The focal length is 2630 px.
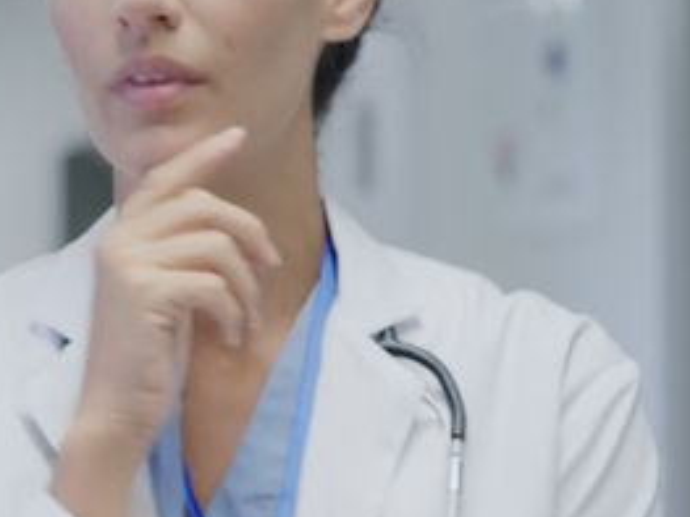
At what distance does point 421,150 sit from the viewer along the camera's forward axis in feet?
13.9

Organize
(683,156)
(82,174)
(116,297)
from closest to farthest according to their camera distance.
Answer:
1. (116,297)
2. (683,156)
3. (82,174)

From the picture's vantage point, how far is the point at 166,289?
1.20m

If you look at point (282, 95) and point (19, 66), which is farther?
point (19, 66)

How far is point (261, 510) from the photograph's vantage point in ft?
4.31

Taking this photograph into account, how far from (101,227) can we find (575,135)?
8.04 feet

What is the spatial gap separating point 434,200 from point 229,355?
288cm

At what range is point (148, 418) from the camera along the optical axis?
3.96ft

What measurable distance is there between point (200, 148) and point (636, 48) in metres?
2.48

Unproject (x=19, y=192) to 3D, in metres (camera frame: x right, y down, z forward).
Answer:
(-0.84, -0.17, 6.75)

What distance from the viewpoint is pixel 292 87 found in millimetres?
1302

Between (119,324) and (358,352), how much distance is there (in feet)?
0.60

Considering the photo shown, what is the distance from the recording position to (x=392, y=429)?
52.3 inches

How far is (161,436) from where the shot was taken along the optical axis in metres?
1.31

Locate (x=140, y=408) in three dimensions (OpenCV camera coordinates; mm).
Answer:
(-94, 69, 1205)

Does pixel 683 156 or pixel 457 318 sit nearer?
pixel 457 318

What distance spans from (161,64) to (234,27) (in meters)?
0.04

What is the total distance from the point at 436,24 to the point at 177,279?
307cm

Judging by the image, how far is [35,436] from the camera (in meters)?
1.30

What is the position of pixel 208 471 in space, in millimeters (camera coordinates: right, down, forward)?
(-69, 107, 1328)

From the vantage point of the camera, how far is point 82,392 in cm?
122

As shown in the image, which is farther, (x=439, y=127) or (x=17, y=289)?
(x=439, y=127)

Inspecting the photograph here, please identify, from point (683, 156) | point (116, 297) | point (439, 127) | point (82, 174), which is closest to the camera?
point (116, 297)
